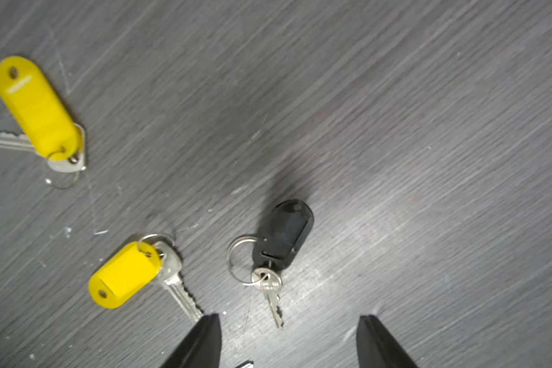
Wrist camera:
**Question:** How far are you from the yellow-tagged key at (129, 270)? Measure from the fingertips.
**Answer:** 105 millimeters.

